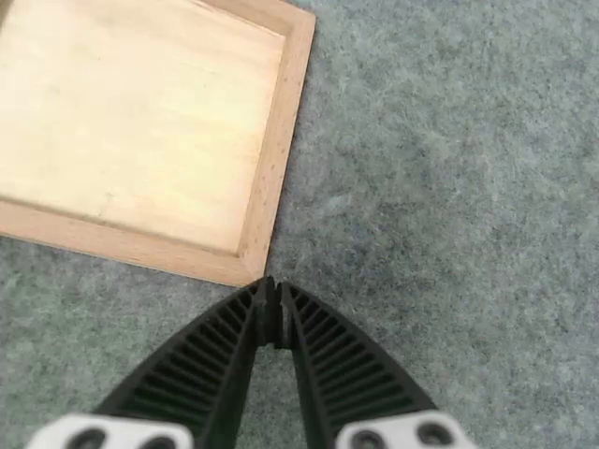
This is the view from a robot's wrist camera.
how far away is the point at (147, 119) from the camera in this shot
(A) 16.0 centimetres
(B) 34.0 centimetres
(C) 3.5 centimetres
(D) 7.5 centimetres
(A)
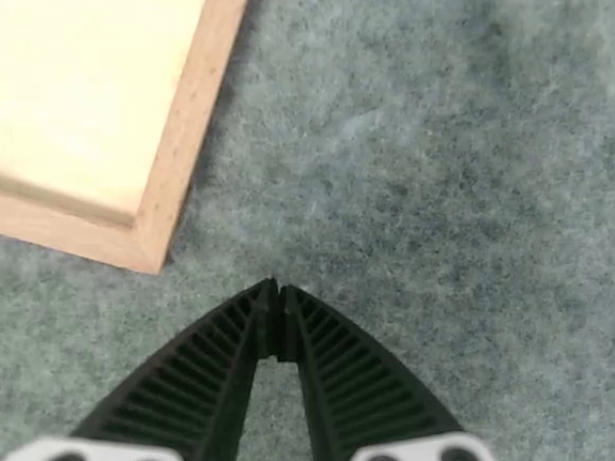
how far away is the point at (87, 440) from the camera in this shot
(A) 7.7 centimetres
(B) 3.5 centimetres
(A)
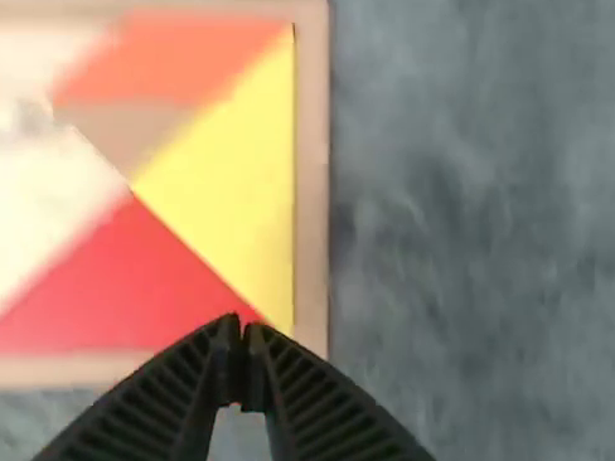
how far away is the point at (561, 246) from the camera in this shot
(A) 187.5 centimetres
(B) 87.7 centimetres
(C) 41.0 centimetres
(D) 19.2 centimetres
(D)
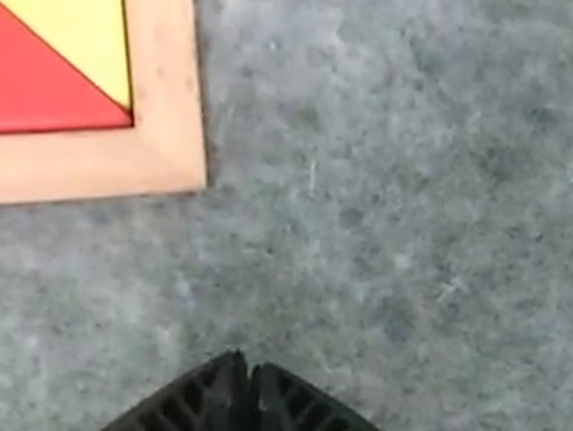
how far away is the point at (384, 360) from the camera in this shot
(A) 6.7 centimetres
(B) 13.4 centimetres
(B)
